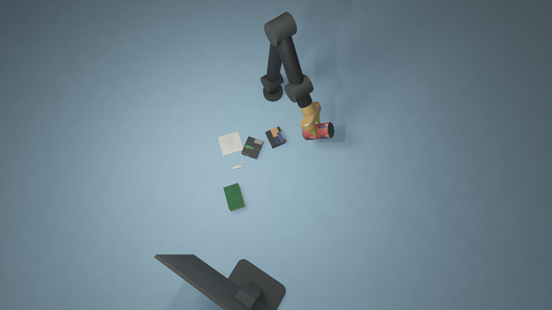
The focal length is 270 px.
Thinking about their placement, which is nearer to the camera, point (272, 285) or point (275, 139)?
point (272, 285)

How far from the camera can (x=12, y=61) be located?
1.484 metres

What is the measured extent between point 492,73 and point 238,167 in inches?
53.24

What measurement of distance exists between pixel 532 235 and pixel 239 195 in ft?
3.933

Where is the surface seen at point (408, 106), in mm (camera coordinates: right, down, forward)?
(641, -235, 1300)

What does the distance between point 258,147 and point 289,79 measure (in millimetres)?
375

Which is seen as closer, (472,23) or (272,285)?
(272,285)

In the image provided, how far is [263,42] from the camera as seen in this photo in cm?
146.8

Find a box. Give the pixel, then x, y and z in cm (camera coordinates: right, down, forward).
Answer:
[252, 147], at (-10.8, -3.2, 122.3)

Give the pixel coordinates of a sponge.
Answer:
[234, 197]

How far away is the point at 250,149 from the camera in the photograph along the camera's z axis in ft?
4.002

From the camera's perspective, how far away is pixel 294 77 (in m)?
0.952

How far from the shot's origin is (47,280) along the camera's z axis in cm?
108.3

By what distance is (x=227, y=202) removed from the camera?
112.9cm

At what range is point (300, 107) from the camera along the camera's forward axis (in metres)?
1.036

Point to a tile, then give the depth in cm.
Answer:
(230, 143), 126.0 cm

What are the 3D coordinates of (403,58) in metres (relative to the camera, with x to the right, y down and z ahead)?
(0.664, -0.503, 1.398)

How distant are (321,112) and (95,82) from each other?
1.196 metres

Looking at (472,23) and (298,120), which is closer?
(298,120)

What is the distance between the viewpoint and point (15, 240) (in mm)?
1143
